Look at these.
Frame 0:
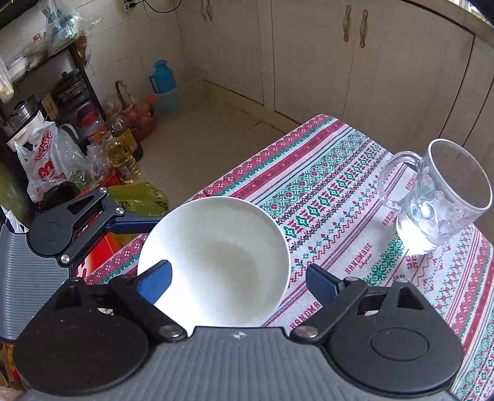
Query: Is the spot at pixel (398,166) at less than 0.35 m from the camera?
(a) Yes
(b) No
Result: a
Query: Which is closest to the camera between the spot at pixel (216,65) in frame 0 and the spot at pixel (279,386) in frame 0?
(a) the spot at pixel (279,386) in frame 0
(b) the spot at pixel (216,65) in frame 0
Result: a
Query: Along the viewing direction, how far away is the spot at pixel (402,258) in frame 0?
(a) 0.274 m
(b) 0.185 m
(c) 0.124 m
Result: b
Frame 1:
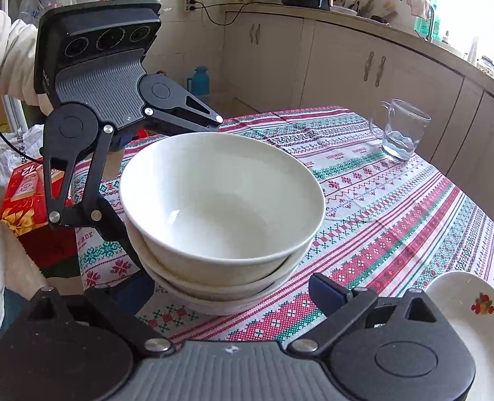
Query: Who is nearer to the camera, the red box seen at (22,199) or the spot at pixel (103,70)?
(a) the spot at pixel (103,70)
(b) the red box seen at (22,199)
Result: a
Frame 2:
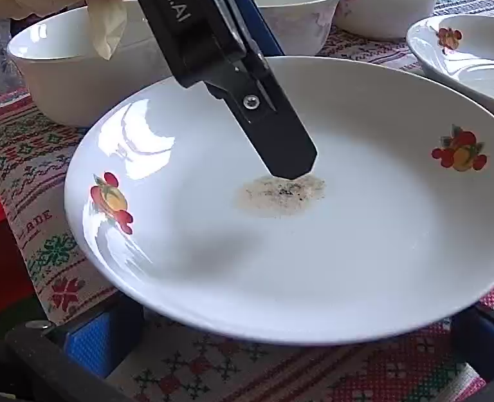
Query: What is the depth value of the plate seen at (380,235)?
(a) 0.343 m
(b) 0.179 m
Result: b
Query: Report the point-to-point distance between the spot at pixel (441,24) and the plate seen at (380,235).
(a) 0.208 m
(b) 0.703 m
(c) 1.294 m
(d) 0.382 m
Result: a
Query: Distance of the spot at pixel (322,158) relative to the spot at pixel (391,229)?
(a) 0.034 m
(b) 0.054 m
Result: b
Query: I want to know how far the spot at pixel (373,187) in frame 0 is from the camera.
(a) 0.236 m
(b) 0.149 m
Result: a
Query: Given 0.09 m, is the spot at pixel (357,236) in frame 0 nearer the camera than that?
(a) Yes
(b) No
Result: b
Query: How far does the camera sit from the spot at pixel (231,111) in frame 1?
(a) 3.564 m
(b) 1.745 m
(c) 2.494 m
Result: b
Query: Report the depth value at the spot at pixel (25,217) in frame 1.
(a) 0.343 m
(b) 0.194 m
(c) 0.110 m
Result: a
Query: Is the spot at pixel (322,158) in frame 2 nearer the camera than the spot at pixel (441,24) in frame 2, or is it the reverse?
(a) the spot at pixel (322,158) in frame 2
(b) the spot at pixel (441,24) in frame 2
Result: a
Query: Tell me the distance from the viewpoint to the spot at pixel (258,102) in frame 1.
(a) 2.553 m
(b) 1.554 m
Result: b
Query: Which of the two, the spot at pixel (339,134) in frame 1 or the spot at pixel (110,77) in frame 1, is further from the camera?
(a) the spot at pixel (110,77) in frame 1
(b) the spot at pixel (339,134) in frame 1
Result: b
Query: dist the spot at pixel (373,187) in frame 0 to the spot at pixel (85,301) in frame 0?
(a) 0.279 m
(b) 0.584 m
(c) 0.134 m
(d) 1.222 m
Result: a
